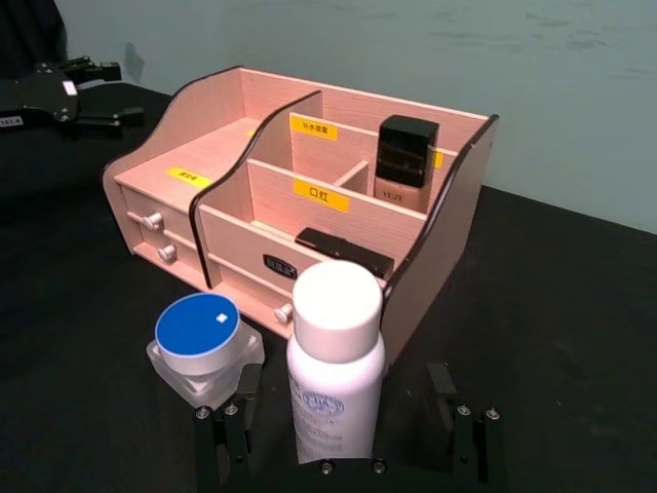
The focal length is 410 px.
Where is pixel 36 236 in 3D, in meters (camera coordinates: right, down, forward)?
(-0.307, -0.011, 0.425)

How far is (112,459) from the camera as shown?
0.813 feet

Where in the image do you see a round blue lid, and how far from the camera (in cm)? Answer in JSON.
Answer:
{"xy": [203, 339], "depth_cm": 24.8}

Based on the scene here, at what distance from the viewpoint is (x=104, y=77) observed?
1.394ft

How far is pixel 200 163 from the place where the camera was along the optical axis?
0.37m

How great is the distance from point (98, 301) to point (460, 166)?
0.32 meters

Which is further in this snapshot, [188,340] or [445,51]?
[445,51]

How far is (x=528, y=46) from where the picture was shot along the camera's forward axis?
41.0 centimetres

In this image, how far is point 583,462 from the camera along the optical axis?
0.800ft

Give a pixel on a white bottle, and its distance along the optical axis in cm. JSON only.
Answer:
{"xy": [335, 361], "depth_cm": 15.8}

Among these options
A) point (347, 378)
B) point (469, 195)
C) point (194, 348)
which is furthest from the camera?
point (469, 195)

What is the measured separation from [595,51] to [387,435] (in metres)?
0.40

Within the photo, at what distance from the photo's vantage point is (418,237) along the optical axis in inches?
9.82

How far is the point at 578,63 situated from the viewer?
393 millimetres

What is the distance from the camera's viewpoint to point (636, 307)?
1.112 feet

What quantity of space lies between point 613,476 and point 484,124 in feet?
0.79

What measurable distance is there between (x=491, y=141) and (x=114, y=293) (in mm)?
344

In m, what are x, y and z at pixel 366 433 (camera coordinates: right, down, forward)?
(0.020, 0.091, 0.196)

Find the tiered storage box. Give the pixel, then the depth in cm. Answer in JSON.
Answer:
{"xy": [442, 247], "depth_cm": 30.3}

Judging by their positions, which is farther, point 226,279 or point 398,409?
point 226,279
